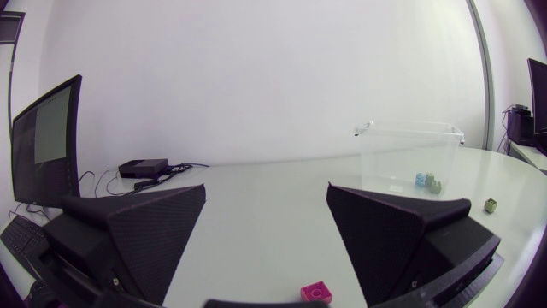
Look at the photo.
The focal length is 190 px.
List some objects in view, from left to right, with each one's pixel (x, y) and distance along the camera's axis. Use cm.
black box: [153, 168]; 69.9 cm
pink toy brick: [317, 291]; 18.5 cm
clear plastic bin: [393, 152]; 36.6 cm
light blue cube: [420, 179]; 33.2 cm

